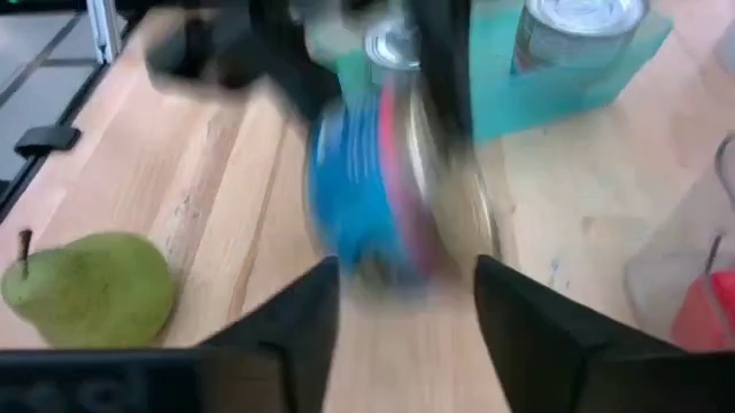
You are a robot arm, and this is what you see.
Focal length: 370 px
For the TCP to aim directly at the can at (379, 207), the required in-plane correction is 0.7 centimetres left and 1.3 centimetres up.
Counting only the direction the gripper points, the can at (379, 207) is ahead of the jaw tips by 2.1 centimetres.
